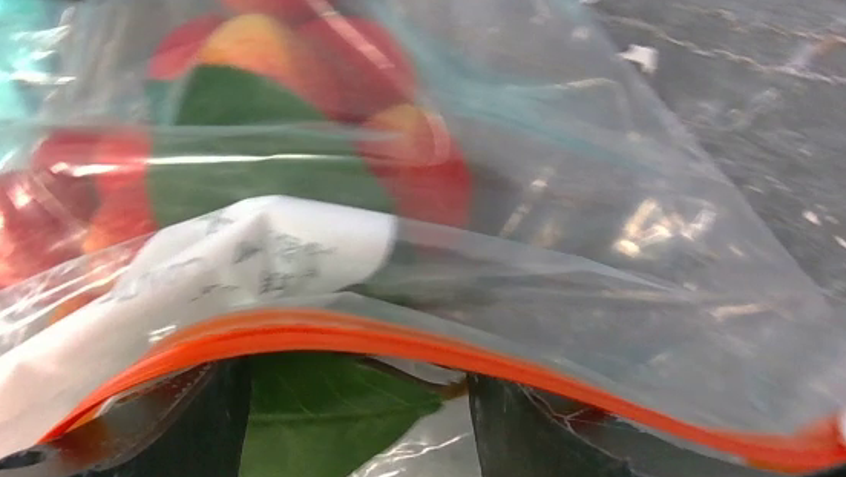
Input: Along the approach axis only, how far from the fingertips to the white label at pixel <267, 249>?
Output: 1.2 cm
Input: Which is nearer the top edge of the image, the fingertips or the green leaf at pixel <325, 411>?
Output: the fingertips
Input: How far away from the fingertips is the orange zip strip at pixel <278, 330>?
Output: 2.5 cm
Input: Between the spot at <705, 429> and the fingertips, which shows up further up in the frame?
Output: the fingertips
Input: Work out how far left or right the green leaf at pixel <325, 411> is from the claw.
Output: left by 0.9 cm
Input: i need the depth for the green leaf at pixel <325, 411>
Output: 17.0 cm
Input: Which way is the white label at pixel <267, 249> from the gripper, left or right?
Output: left
